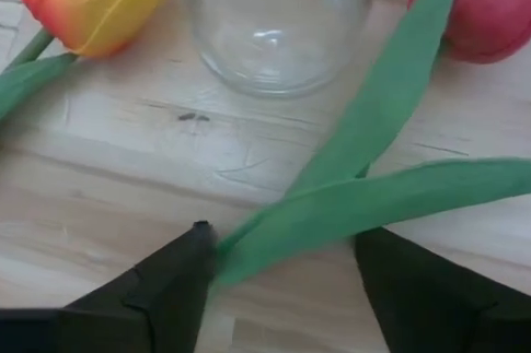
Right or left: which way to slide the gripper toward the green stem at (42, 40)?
Left
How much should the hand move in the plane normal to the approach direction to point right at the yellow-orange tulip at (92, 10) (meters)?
0.053 meters to the left; 0.064 meters up
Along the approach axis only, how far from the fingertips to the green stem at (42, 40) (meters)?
0.016 meters
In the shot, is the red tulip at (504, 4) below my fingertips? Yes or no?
No
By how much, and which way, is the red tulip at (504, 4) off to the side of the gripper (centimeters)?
4.8 centimeters to the right
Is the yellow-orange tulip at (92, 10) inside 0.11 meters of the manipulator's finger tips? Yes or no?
Yes
